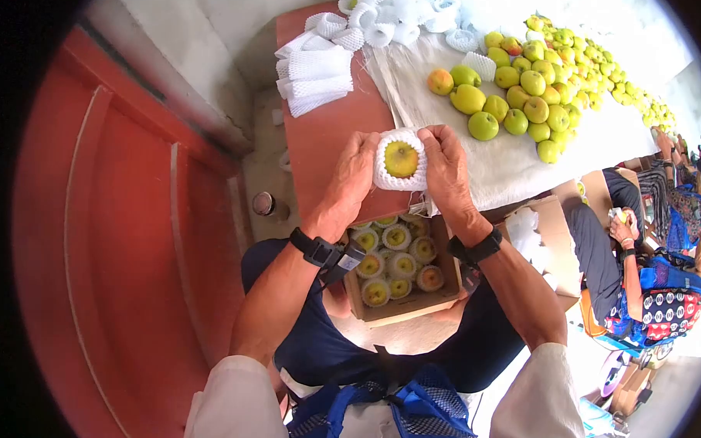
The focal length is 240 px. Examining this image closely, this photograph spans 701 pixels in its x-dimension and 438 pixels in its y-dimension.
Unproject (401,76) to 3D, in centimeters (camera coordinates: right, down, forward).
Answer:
(11.0, -33.1, 46.7)

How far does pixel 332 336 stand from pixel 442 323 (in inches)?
20.17

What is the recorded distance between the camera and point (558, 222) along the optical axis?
0.57 metres

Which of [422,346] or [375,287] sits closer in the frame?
[375,287]

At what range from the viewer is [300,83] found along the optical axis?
0.41 metres

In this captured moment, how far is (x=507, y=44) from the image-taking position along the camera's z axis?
1.249 feet

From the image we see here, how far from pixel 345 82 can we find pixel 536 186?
0.47m

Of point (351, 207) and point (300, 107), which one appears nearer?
point (351, 207)

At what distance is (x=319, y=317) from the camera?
1.369 feet

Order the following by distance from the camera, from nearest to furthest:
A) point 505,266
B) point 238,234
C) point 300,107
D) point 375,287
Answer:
point 505,266 → point 300,107 → point 375,287 → point 238,234

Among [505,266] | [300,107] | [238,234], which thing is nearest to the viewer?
[505,266]

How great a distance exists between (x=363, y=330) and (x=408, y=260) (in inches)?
12.28

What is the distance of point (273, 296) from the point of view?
0.30 metres

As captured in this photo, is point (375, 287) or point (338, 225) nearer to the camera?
point (338, 225)

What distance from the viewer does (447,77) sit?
0.41 meters

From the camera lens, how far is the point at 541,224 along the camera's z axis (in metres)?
0.67

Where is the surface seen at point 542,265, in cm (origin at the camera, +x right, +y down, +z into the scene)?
(74.4, 17.8, 68.6)

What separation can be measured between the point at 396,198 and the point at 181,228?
493 mm

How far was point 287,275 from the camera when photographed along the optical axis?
0.30 metres

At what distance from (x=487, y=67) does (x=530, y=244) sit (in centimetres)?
61.9

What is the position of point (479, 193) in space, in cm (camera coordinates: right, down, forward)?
(24.4, -5.2, 40.3)

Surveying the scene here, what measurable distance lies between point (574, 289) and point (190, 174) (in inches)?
50.65

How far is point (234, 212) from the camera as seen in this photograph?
2.536 ft
